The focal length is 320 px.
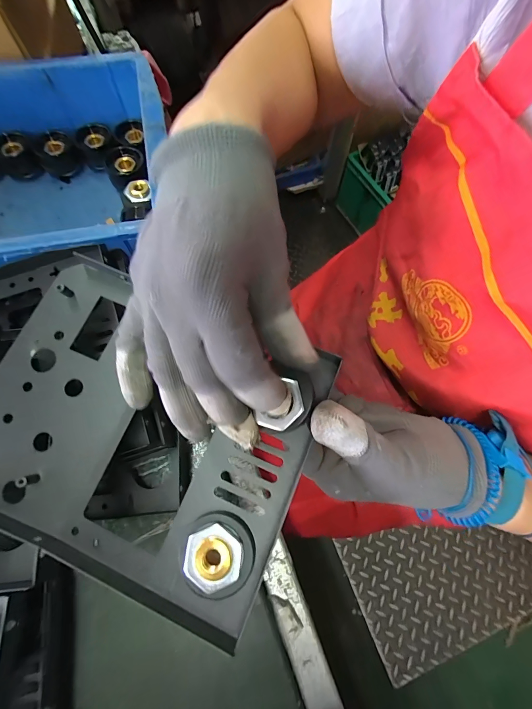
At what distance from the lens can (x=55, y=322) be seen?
201 mm

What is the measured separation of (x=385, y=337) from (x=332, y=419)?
15.2 centimetres

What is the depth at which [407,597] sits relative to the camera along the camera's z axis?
85.8cm

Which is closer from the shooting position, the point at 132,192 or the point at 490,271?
the point at 490,271

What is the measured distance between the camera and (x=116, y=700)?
0.199 m

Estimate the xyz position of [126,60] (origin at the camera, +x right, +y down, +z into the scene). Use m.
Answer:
(-0.125, -0.263, 0.285)

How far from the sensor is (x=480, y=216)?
0.196m

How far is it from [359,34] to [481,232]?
0.153m

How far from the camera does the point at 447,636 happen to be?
2.700 ft

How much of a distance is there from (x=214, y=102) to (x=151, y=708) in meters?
0.413

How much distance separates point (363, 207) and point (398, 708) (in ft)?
5.038

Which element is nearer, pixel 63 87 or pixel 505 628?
pixel 63 87

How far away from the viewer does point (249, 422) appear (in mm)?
163

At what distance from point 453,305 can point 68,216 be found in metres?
0.356

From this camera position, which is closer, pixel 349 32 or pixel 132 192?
pixel 349 32

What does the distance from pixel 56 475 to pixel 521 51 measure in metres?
0.332

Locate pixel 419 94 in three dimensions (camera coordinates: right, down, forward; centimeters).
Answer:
(11.2, -19.0, 23.2)

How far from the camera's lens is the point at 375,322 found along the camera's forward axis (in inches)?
11.60

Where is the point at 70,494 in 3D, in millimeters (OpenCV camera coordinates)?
(-110, 79, 180)

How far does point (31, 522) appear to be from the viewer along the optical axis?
6.85 inches

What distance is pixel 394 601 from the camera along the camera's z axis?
855mm

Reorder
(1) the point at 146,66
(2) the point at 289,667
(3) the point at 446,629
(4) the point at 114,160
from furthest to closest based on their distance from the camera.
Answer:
(3) the point at 446,629, (4) the point at 114,160, (1) the point at 146,66, (2) the point at 289,667

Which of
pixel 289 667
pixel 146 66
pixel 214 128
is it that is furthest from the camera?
pixel 146 66
